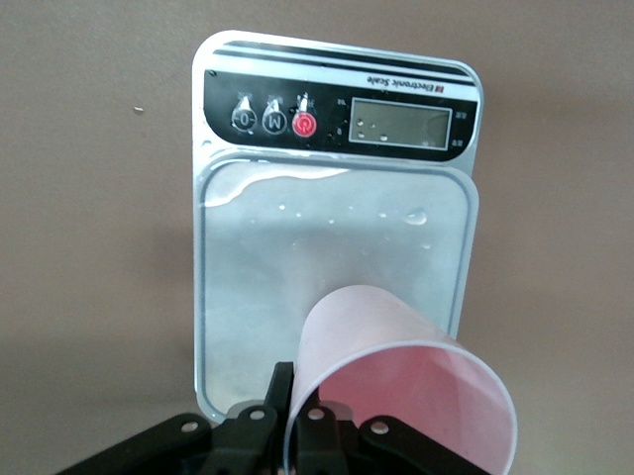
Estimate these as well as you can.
[request] the depth at the cup at pixel (397, 385) (m)?
[reply] 0.190 metres
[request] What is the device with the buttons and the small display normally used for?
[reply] Weighing items
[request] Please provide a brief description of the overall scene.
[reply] A silver electronic scale with a black control panel rests on a plain brownish surface, with drops of liquid on it. A black gripper at the bottom of the view is positioned at a pale pink cup, which is tilted so that its open mouth faces the camera.
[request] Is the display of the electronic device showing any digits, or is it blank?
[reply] It is blank.
